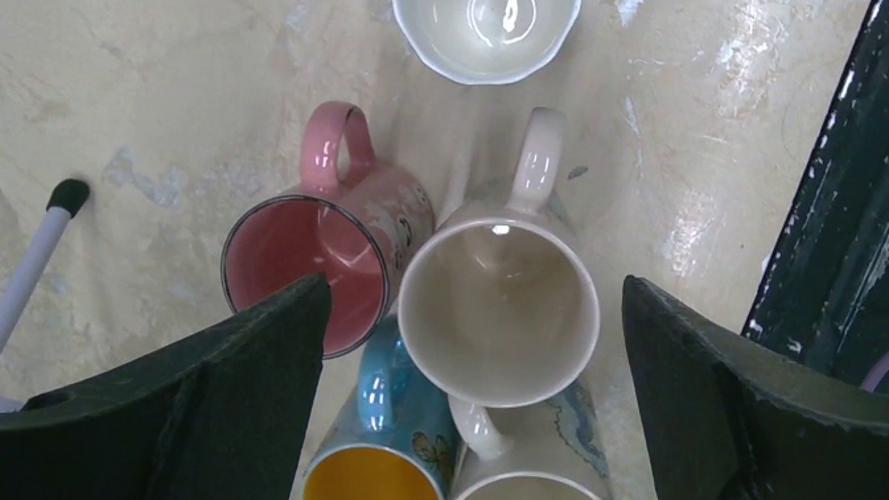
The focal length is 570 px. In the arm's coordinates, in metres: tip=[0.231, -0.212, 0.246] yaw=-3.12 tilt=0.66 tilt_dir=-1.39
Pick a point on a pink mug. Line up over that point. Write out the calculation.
Pink mug: pixel (374, 203)
Spot straight below the gripper: (513, 207)
Offset right in the picture ≈ -0.078 m
Offset up in the picture ≈ -0.010 m
Picture right, in the arm's axes = (cos(yaw), sin(yaw)) = (cos(-3.12), sin(-3.12)) = (-1.000, -0.022)
Picture up, in the arm's axes = (-sin(yaw), cos(yaw)) = (0.022, -1.000)
Move = offset right * picture right + offset up * picture up = -0.078 * (-1.000, -0.022) + (-0.010) * (0.022, -1.000) = (0.078, 0.012) m
Target = tip + move = (0.231, -0.212) + (0.078, 0.012) = (0.309, -0.200) m
Distance to move = sqrt(0.078^2 + 0.012^2) = 0.079 m
Lined up before moving (within 0.02 m)? 0.079 >= 0.02, so no
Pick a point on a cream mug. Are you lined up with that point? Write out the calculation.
Cream mug: pixel (498, 297)
Spot straight below the gripper: (513, 207)
Offset right in the picture ≈ -0.018 m
Offset up in the picture ≈ -0.077 m
Picture right, in the arm's axes = (cos(yaw), sin(yaw)) = (cos(-3.12), sin(-3.12)) = (-1.000, -0.022)
Picture up, in the arm's axes = (-sin(yaw), cos(yaw)) = (0.022, -1.000)
Move = offset right * picture right + offset up * picture up = -0.018 * (-1.000, -0.022) + (-0.077) * (0.022, -1.000) = (0.016, 0.077) m
Target = tip + move = (0.231, -0.212) + (0.016, 0.077) = (0.247, -0.135) m
Distance to move = sqrt(0.016^2 + 0.077^2) = 0.079 m
Lined up (within 0.02 m)? 0.079 >= 0.02, so no
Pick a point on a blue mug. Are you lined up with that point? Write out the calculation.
Blue mug: pixel (386, 468)
Spot straight below the gripper: (513, 207)
Offset right in the picture ≈ -0.091 m
Offset up in the picture ≈ -0.201 m
Picture right, in the arm's axes = (cos(yaw), sin(yaw)) = (cos(-3.12), sin(-3.12)) = (-1.000, -0.022)
Picture up, in the arm's axes = (-sin(yaw), cos(yaw)) = (0.022, -1.000)
Move = offset right * picture right + offset up * picture up = -0.091 * (-1.000, -0.022) + (-0.201) * (0.022, -1.000) = (0.087, 0.203) m
Target = tip + move = (0.231, -0.212) + (0.087, 0.203) = (0.318, -0.009) m
Distance to move = sqrt(0.087^2 + 0.203^2) = 0.221 m
Lined up (within 0.02 m)? 0.221 >= 0.02, so no
